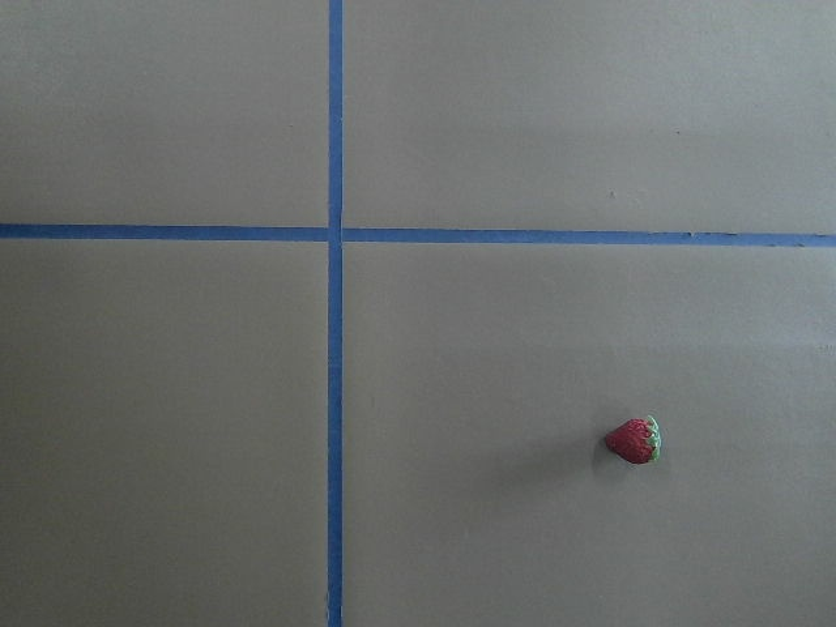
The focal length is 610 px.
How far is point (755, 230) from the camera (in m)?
0.464
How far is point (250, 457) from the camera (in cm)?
42.1
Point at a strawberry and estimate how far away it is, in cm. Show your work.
Location: (636, 440)
Edges: (608, 447), (660, 436)
Size in pixels = sqrt((660 - 608)^2 + (447 - 436)^2) = 53 px
True size ≈ 3.7 cm
Depth = focal length * true size / size in pixels = 610 * 3.7 / 53 = 42.6 cm
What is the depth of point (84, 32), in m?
0.429
